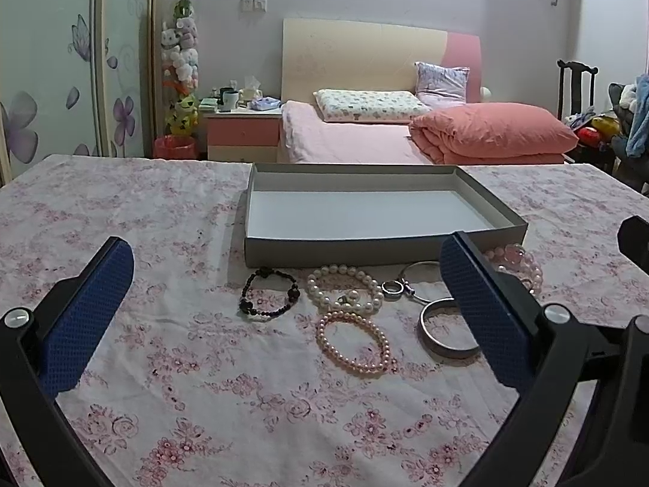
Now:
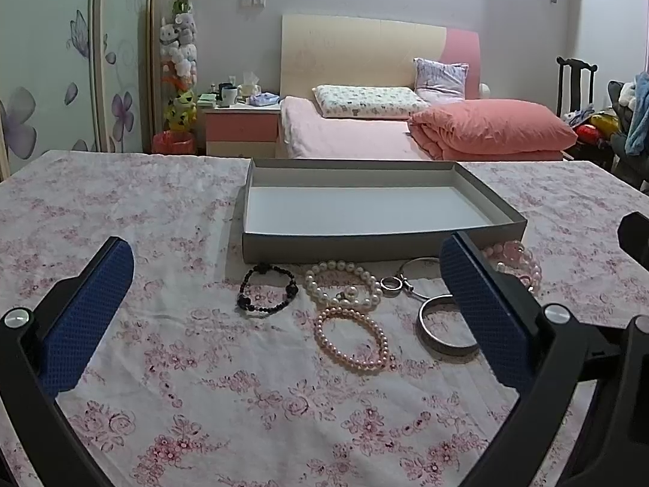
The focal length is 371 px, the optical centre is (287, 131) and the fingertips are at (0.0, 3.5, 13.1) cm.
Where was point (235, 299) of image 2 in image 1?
[237, 303]
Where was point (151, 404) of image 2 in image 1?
[154, 407]
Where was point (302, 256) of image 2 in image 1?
[304, 260]
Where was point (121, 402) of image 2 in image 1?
[124, 406]
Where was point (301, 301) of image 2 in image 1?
[303, 305]
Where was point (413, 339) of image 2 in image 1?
[414, 343]
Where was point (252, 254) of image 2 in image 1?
[254, 258]
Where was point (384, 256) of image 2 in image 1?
[386, 260]
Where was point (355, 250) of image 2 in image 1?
[357, 254]
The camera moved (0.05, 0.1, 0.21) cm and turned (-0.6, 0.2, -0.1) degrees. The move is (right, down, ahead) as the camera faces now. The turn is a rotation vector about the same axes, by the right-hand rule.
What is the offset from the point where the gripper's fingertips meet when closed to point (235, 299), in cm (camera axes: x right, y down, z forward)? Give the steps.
In image 1: (237, 303)
Lens distortion: too large to triangulate
Depth ≈ 29.7 cm
Right of the camera ≈ -4.5 cm
Down from the camera ≈ 14.6 cm
Offset = (right, down, depth) − fingertips = (-4.5, 14.6, 29.7) − (0.0, 3.5, 13.1) = (-4.5, 11.1, 16.6) cm
If I closed now, would that point be between the fingertips? no
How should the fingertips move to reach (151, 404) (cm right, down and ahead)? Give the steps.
In image 1: (154, 407)
Lens distortion: too large to triangulate
Depth ≈ 18.2 cm
Right of the camera ≈ -8.9 cm
Down from the camera ≈ 17.9 cm
Offset = (right, down, depth) − fingertips = (-8.9, 17.9, 18.2) − (0.0, 3.5, 13.1) = (-8.9, 14.4, 5.1) cm
If I closed now, would that point be between the fingertips? no
